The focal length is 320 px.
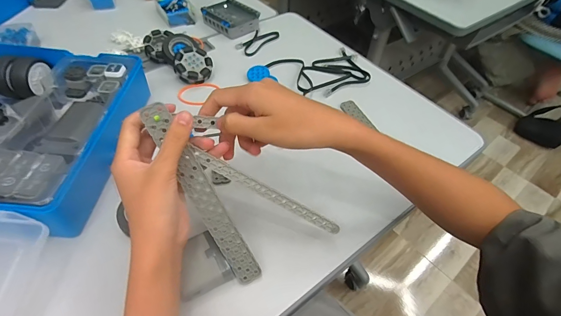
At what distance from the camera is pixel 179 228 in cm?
28.0

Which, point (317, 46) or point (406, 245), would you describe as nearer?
point (317, 46)

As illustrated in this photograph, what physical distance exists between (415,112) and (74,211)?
54.0 centimetres

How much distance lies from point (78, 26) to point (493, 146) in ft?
4.930

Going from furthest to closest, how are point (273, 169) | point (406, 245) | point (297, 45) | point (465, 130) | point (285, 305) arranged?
point (406, 245) → point (297, 45) → point (465, 130) → point (273, 169) → point (285, 305)

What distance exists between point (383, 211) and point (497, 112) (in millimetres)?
1460

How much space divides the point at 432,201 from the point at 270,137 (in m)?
0.190

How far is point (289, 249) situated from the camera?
360 millimetres

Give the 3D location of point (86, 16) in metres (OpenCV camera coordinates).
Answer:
(-0.413, -0.301, 0.670)

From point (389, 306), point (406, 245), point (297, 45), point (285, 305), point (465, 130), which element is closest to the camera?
point (285, 305)

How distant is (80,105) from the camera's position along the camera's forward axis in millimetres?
434

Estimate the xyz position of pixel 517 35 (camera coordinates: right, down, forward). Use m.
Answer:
(1.016, -0.527, 1.355)

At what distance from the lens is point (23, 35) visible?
0.559 m

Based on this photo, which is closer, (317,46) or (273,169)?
(273,169)

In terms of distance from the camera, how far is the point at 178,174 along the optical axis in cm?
30.1

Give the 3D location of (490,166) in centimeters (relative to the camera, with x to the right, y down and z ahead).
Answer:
(86.2, 3.4, 129.9)

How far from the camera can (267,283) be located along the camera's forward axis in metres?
0.338

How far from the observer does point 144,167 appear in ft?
0.897

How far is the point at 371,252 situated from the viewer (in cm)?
106.1

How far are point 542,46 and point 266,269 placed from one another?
1.577 metres

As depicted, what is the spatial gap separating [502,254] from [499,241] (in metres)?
0.013

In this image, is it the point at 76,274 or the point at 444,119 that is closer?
the point at 76,274

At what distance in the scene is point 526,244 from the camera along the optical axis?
287 millimetres
